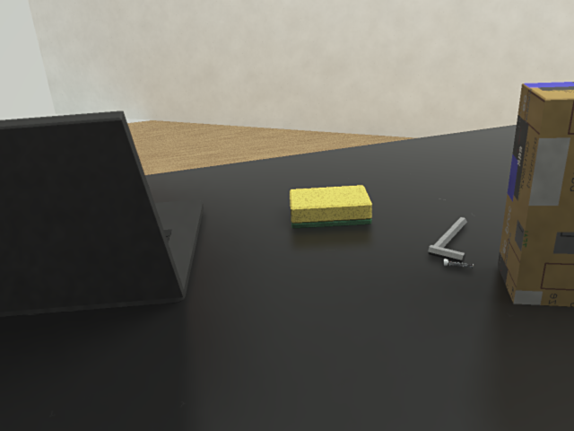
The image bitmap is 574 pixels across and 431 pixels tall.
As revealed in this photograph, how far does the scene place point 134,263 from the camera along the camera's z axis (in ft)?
1.249

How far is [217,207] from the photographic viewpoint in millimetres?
621

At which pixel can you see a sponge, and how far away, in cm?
(330, 206), 54.3 cm

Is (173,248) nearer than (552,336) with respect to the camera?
No

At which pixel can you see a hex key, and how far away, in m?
(445, 240), 0.494 m

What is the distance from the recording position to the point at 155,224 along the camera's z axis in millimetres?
347

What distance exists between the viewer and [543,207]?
1.208 ft

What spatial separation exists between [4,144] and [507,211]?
38.0 centimetres

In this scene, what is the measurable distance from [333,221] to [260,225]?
0.270 ft

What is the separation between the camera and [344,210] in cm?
54.5

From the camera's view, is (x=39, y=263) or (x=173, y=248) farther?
(x=173, y=248)

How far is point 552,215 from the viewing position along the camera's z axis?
0.369 metres

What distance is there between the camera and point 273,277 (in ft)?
1.515

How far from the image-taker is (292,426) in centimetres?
30.1

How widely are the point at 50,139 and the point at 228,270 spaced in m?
0.232

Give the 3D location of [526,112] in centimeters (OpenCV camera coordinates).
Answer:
(17.9, -7.7, 38.0)

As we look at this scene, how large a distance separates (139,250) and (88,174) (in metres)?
0.084

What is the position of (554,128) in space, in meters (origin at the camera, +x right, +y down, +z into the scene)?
(0.182, -0.059, 0.345)

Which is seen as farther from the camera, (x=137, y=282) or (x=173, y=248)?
(x=173, y=248)
